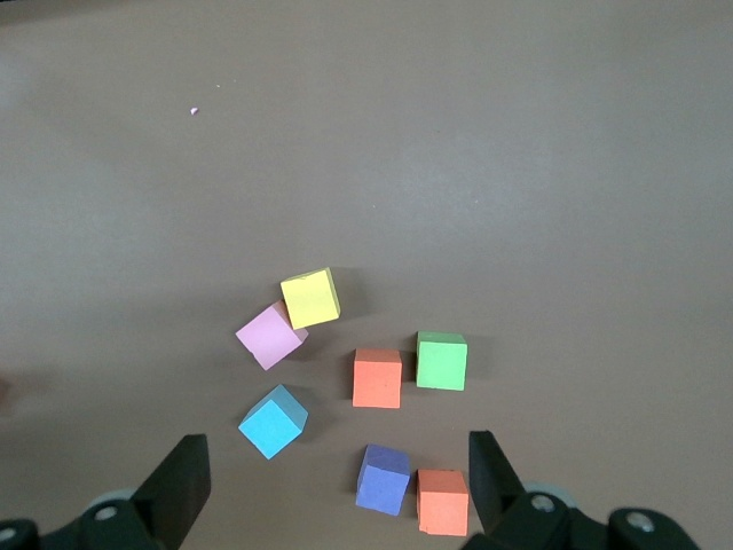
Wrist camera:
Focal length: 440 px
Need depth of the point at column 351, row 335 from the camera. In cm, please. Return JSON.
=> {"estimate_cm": 61.4}
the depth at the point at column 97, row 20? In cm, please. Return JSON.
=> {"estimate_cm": 57.6}
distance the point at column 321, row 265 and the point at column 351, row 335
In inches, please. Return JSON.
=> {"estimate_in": 4.1}
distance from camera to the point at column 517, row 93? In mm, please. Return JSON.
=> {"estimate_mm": 578}
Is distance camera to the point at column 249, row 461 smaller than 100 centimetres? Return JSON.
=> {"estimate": true}
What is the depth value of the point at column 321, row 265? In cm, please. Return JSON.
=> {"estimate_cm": 60.6}
